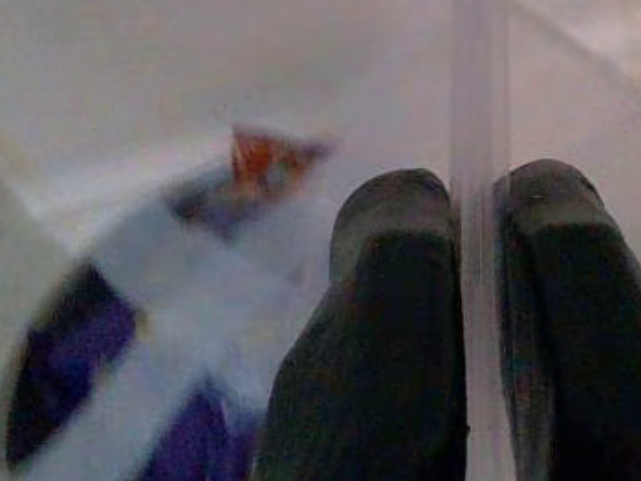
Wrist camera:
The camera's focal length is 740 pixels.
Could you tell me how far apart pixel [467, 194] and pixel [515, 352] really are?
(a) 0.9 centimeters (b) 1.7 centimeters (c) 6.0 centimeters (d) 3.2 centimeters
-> (d) 3.2 centimeters
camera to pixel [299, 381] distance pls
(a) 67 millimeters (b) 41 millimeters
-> (a) 67 millimeters
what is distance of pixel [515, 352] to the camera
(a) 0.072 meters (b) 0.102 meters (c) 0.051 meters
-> (a) 0.072 meters
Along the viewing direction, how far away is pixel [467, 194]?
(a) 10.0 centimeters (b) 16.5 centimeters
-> (a) 10.0 centimeters
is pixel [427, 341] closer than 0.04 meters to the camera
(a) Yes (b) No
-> (b) No
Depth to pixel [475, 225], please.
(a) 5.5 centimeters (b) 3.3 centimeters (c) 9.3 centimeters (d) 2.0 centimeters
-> (c) 9.3 centimeters
